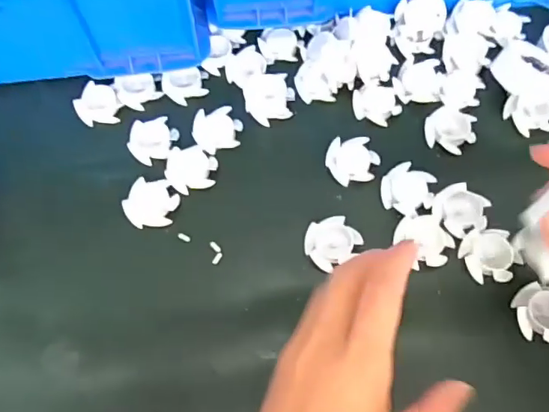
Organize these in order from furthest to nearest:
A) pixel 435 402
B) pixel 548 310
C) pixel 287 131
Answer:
pixel 287 131, pixel 548 310, pixel 435 402

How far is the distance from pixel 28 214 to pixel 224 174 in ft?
0.51

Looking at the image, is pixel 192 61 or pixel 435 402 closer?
pixel 435 402

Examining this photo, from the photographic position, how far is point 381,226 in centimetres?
37.9

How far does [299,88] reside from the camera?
1.414 ft

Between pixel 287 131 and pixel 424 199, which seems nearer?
pixel 424 199

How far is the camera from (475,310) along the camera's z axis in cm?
34.7

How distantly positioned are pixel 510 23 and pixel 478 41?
43 millimetres

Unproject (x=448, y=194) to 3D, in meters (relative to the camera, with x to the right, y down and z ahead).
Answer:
(0.133, -0.009, 0.376)

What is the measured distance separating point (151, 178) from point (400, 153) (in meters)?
0.20

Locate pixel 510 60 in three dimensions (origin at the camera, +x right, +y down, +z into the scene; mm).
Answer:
(198, -122, 412)

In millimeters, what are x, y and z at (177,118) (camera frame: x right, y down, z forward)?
(-82, -74, 416)

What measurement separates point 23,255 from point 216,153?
6.56 inches

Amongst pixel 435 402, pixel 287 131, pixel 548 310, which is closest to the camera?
pixel 435 402

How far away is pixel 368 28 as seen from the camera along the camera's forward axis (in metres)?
0.42

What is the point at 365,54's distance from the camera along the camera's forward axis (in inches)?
16.38

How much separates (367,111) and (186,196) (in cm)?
16.7

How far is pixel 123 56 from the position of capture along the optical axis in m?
0.42

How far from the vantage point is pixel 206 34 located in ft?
1.46

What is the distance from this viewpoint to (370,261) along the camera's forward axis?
0.25 metres

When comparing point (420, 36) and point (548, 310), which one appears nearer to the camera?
point (548, 310)

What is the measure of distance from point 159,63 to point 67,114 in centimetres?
9.0

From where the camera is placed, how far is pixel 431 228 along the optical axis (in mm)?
369
